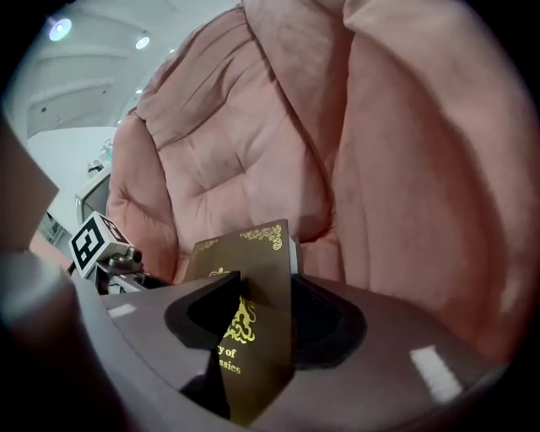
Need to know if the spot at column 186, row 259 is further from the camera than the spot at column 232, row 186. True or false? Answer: True
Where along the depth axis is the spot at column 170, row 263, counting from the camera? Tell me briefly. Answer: That's 24.8 cm.
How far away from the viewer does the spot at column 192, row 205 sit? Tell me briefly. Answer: Roughly 24.3 cm.
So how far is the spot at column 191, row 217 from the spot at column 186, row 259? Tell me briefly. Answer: Approximately 10.6 cm.
